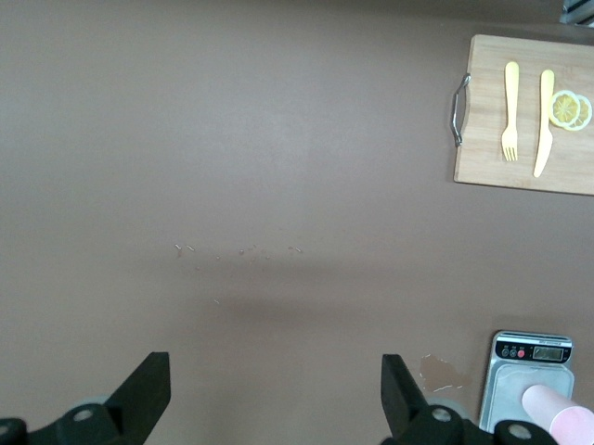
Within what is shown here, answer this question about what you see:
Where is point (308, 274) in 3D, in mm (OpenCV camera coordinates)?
(15, 83, 621)

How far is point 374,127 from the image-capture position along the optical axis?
0.598 m

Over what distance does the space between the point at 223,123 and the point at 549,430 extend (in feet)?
2.288

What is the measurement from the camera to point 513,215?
2.050 feet

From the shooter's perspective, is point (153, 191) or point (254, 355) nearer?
point (153, 191)

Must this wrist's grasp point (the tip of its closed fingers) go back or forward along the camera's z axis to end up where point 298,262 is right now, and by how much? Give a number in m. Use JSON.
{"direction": "forward", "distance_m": 0.454}

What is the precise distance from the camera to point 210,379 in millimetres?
634

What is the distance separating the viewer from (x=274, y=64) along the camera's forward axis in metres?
0.579

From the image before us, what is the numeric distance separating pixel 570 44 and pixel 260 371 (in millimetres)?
761

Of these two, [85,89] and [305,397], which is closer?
[85,89]

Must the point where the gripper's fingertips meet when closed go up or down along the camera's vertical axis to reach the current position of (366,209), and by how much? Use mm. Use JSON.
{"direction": "up", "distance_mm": 91}

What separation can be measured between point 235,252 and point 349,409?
0.354 metres

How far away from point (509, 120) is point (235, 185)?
0.467 meters

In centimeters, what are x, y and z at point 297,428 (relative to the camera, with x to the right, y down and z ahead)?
(-0.5, 36.9, 65.1)

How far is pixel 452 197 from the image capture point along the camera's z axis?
617 millimetres

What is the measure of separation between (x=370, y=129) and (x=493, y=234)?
284 mm

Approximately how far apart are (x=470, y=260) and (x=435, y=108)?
10.68 inches

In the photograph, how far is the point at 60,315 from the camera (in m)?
0.609

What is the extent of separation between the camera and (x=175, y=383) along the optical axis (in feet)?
2.072

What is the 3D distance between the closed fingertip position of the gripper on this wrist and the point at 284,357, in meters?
0.501

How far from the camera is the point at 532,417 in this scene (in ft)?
1.944

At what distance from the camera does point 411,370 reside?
64.9cm

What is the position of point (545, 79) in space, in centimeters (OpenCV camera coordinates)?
(40.6, -24.4, 59.0)

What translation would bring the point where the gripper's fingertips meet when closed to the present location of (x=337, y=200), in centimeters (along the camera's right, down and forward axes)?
(7.3, -10.6, 44.5)
